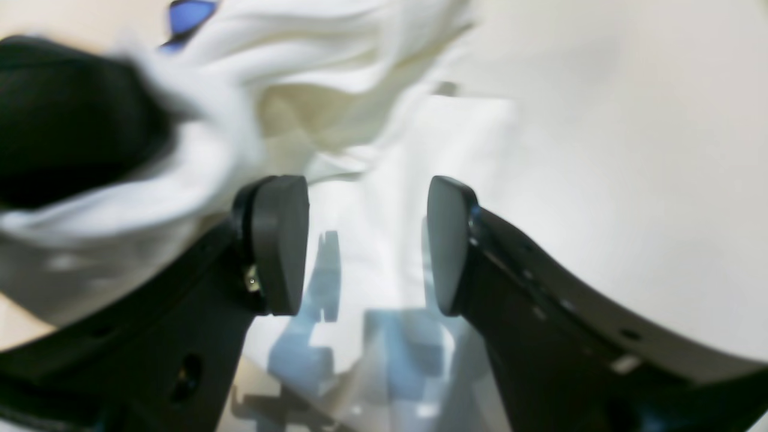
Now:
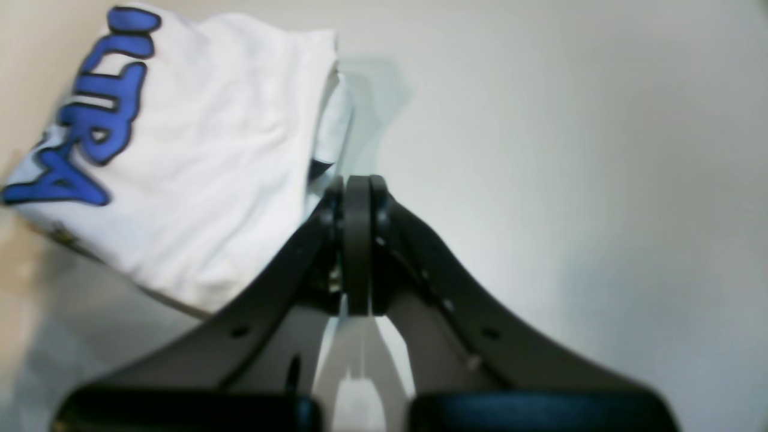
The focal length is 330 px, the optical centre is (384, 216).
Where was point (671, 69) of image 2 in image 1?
out of view
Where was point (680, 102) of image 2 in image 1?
out of view
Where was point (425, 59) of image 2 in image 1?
[629, 52]
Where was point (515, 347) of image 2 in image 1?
on the gripper
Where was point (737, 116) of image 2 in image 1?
out of view
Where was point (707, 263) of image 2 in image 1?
out of view
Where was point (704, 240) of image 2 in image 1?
out of view
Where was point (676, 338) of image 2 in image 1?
out of view
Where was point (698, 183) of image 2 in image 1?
out of view
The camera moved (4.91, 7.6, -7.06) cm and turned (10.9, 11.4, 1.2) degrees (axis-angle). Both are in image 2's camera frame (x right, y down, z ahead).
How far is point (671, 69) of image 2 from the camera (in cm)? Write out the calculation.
Same point in image 1: out of view, so can't triangulate
Depth by eye: about 24.4 cm
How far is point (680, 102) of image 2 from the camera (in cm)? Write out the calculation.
Same point in image 1: out of view, so can't triangulate
Depth by eye: about 23.4 cm
